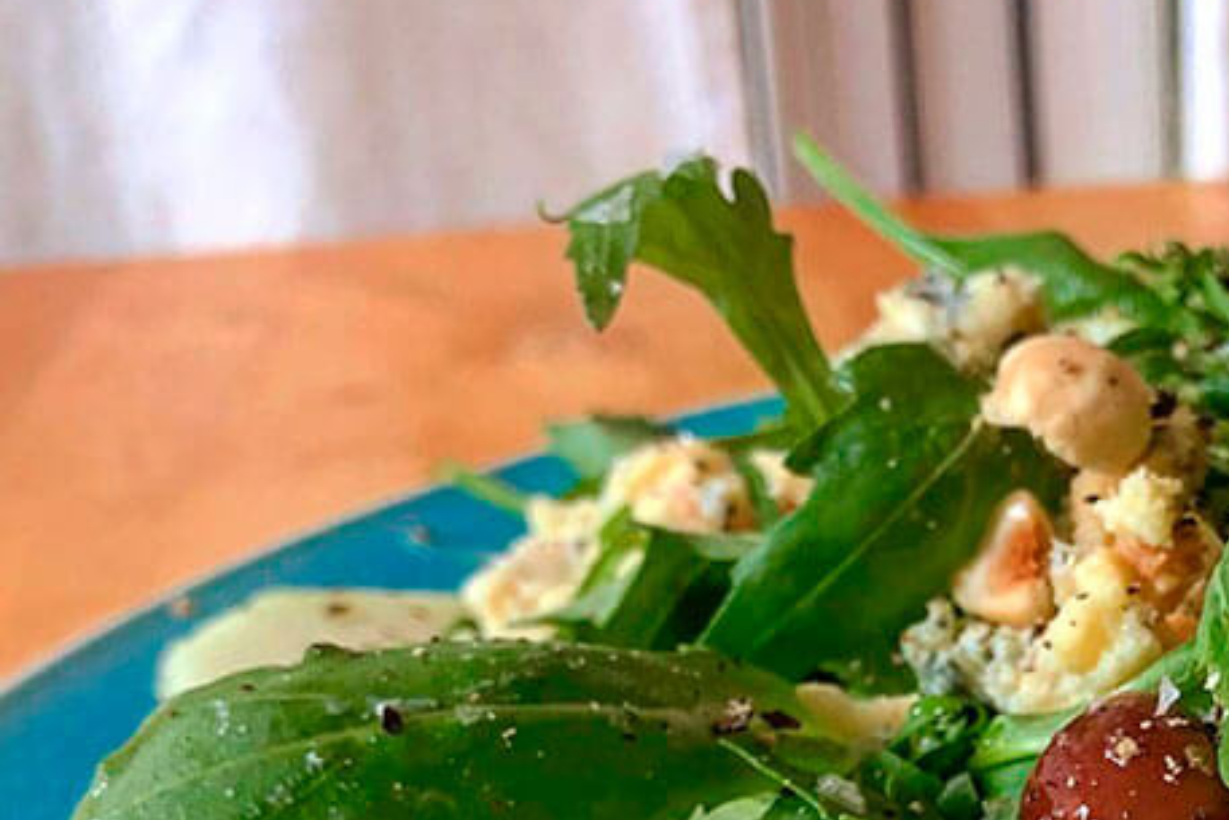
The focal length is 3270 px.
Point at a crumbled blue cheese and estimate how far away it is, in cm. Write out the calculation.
Location: (958, 315)
Edges: (859, 340), (1042, 310)
Apparent span = sqrt((1042 - 859)^2 + (340 - 310)^2) = 185 px
Physical span: about 1.8 cm
Distance = focal length * physical span / apparent span = 3270 * 1.8 / 185 = 31.8 cm
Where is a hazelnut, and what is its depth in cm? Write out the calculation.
Location: (1074, 401)
Edges: (999, 366), (1146, 439)
Apparent span = sqrt((1146 - 999)^2 + (439 - 366)^2) = 164 px
Physical span: about 1.5 cm
Distance = focal length * physical span / apparent span = 3270 * 1.5 / 164 = 29.9 cm
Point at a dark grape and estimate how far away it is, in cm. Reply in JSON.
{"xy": [1133, 797], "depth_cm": 26.4}
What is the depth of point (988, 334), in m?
0.319
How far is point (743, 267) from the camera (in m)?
0.318
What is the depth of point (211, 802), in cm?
27.4
